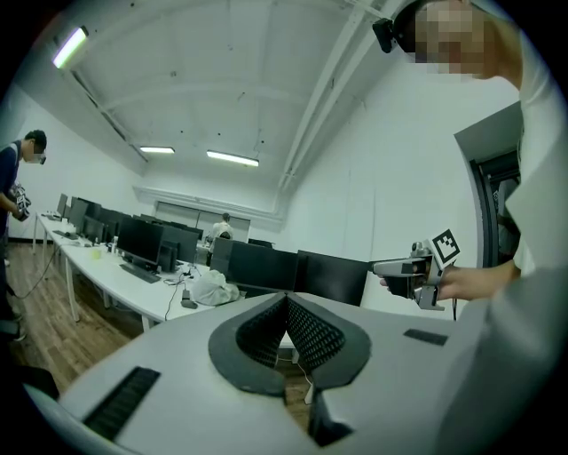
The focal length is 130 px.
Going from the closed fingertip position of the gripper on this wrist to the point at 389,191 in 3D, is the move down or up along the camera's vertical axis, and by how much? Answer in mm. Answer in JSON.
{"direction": "up", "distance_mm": 273}

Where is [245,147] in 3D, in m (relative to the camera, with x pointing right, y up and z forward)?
(-1.007, 2.033, 3.026)

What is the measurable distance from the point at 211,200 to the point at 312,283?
11.916 feet

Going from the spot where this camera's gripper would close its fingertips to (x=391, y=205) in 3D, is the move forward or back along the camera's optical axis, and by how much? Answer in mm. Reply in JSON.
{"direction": "forward", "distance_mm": 546}

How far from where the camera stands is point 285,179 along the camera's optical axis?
11.118 feet

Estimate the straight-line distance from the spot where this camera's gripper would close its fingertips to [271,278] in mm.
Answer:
970

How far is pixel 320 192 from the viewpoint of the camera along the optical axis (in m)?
1.84

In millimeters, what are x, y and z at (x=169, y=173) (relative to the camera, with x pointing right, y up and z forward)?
(-3837, 1786, 3478)

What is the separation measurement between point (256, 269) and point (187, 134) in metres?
3.89

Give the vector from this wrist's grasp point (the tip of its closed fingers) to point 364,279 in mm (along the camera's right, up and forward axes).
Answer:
(465, -259, 595)

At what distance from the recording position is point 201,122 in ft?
7.35

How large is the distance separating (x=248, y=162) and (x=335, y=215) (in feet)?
7.55

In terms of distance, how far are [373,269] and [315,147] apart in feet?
9.53

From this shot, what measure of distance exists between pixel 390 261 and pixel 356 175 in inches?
42.96

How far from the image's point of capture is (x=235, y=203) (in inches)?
147.57

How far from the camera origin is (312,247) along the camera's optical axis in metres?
1.67

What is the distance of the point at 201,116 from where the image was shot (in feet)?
6.87

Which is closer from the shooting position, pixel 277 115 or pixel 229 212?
pixel 277 115

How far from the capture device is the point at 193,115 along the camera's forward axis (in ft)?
6.73

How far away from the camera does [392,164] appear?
0.67 metres

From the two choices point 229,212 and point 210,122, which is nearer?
point 210,122

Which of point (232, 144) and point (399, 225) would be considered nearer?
point (399, 225)

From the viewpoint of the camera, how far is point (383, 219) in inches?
27.73

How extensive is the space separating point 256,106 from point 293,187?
2.33 meters

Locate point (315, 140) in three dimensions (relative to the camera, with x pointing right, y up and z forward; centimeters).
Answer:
(60.5, 172.7, 237.3)

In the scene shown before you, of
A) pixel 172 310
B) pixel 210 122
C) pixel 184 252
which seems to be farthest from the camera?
pixel 210 122

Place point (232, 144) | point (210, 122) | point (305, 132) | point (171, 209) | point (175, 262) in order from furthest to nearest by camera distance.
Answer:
point (171, 209), point (232, 144), point (210, 122), point (305, 132), point (175, 262)
